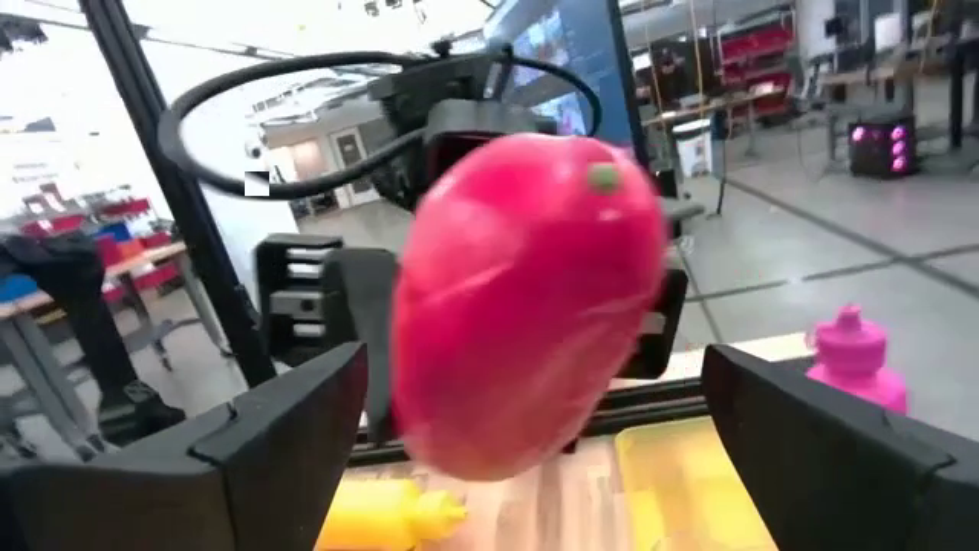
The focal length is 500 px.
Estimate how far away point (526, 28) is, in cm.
110.2
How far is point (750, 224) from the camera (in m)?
3.986
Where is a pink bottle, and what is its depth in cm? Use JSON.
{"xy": [851, 369], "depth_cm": 39.6}
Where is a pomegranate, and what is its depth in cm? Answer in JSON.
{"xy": [531, 276], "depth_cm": 9.1}
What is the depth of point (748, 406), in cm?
9.0
